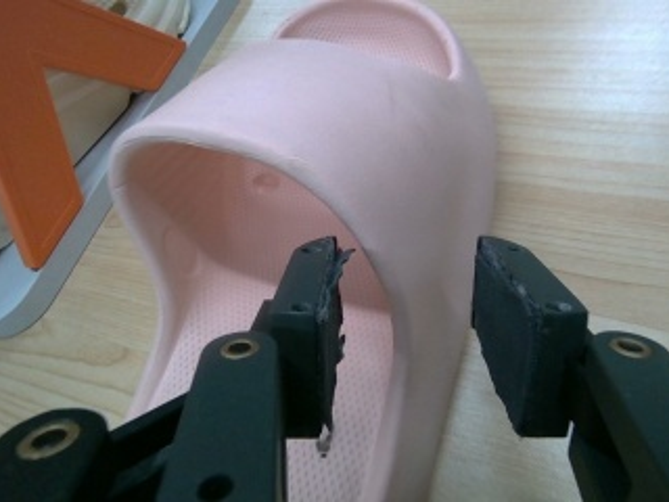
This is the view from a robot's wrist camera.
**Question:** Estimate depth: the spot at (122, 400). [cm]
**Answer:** approx. 17.9 cm

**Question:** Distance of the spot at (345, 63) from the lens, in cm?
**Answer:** approx. 11.3 cm

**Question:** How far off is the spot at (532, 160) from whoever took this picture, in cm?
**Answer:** approx. 17.1 cm

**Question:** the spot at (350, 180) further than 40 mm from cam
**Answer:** yes

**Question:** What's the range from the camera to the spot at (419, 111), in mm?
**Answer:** approx. 118 mm

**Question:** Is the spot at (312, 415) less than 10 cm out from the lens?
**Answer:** yes

